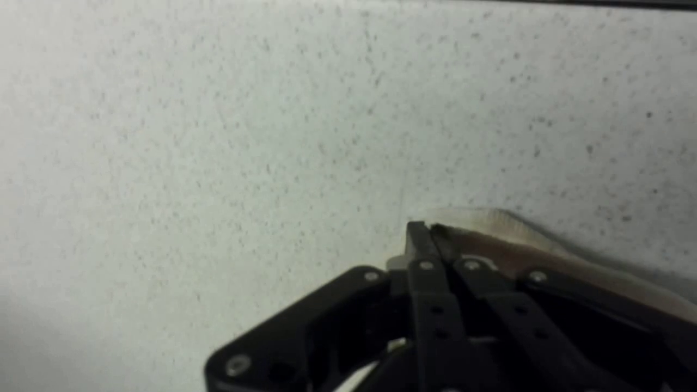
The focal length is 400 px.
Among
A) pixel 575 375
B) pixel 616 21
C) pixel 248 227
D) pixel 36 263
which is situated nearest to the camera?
pixel 575 375

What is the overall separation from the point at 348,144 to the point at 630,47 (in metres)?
0.107

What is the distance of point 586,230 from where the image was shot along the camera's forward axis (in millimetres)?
154

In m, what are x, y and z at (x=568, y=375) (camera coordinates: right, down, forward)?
(0.041, 0.033, 0.074)

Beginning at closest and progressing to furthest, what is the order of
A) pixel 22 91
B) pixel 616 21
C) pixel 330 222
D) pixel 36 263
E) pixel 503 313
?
1. pixel 503 313
2. pixel 616 21
3. pixel 330 222
4. pixel 22 91
5. pixel 36 263

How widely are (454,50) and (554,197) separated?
6.8 cm

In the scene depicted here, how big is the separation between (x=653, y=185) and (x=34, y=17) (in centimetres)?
31.4

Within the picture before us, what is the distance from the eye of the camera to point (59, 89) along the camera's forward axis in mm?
240

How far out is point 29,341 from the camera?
0.385 m

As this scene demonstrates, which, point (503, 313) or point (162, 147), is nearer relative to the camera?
point (503, 313)

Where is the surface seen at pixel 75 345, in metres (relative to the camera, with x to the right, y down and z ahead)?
(-0.242, 0.131, 0.353)

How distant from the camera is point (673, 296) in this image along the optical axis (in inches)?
5.78

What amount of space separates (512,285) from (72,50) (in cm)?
25.4

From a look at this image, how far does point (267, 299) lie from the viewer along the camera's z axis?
0.238 m

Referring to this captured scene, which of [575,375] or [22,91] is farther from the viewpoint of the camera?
[22,91]

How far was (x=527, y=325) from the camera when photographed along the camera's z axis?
0.092m

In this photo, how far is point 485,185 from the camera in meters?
0.163

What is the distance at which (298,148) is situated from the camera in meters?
0.191

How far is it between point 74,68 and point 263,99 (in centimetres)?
12.7

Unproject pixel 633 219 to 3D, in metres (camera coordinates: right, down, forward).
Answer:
(0.104, 0.008, 0.147)

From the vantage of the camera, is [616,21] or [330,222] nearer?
[616,21]

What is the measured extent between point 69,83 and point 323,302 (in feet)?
0.735

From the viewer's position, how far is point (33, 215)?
0.987 feet
